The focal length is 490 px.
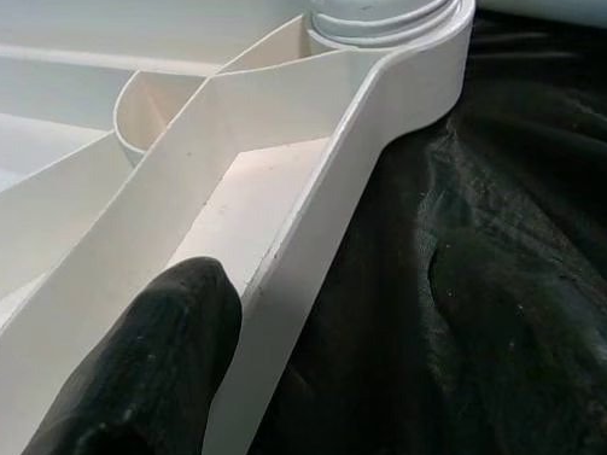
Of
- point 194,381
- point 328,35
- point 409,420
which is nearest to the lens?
point 194,381

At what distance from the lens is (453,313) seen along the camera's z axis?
0.092 meters

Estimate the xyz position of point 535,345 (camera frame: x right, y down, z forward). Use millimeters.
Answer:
(31, 16, 67)

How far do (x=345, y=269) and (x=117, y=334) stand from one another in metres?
0.079

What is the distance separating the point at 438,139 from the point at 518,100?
3.9 cm

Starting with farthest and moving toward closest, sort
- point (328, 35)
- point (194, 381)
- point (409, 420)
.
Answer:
point (328, 35) > point (409, 420) > point (194, 381)

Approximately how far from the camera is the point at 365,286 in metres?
0.134

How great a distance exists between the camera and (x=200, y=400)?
0.069 metres

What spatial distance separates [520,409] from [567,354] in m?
0.012

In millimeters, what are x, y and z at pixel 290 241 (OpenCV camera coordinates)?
(-4, 4, 129)

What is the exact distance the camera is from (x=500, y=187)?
15.1 cm

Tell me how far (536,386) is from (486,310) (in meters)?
0.015

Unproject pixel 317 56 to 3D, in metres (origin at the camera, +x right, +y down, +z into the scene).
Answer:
(0.005, -0.059, 0.167)

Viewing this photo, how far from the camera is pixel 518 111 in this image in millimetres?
174

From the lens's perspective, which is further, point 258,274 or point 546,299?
point 258,274

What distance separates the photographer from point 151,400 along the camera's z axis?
0.198 feet

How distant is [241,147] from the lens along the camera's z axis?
0.636 ft

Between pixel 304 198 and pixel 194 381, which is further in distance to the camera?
pixel 304 198

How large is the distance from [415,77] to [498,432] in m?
0.117

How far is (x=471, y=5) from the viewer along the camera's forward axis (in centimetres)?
15.6

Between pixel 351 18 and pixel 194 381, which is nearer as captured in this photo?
pixel 194 381

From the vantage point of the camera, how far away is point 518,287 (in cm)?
7.4
